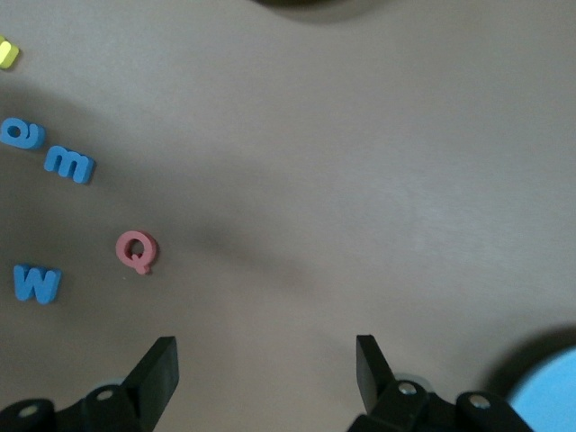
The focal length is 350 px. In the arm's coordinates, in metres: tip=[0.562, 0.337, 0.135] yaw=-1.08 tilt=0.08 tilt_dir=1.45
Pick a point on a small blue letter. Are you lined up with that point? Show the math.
Small blue letter: at (32, 281)
Going straight down, the gripper lands at: (286, 275)
Gap right in the picture ≈ -0.224 m
Gap up in the picture ≈ -0.004 m
Picture right, in the arm's axes = (cos(yaw), sin(yaw)) = (cos(-1.08), sin(-1.08)) = (0.471, -0.882)
Picture up, in the arm's axes = (-sin(yaw), cos(yaw)) = (0.882, 0.471)
Move = gap right × picture right + gap up × picture up = -0.224 × (0.471, -0.882) + (-0.004) × (0.882, 0.471) = (-0.109, 0.196) m
Target = tip + move = (0.562, 0.337) + (-0.109, 0.196) = (0.453, 0.533) m
Distance to move = √((-0.109)² + 0.196²) = 0.224 m
Lined up (within 0.02 m)? 0.224 ≥ 0.02, so no
